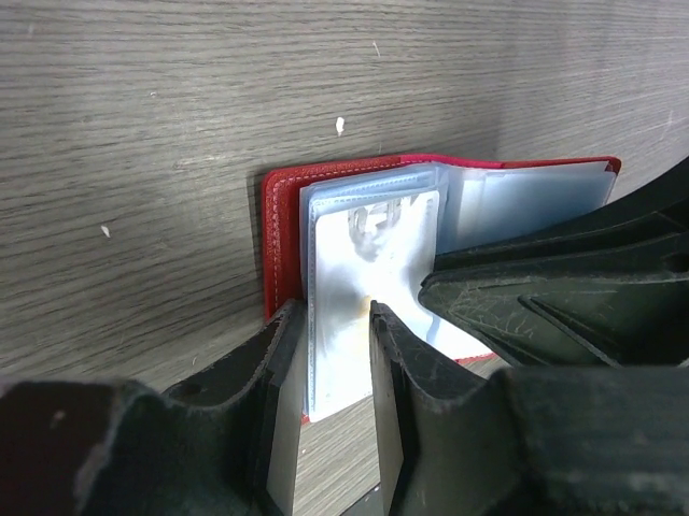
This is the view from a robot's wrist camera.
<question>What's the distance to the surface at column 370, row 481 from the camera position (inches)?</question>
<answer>Roughly 8.9 in</answer>
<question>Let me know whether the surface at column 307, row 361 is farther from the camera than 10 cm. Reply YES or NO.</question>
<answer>YES</answer>
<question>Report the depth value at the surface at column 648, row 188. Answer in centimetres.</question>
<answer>Roughly 15.6 cm</answer>
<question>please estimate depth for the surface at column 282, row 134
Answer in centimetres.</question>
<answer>Roughly 13.2 cm</answer>
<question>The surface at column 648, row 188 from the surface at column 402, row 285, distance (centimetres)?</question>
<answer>Roughly 9.9 cm</answer>
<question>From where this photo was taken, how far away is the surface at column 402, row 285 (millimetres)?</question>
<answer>Roughly 164 mm</answer>
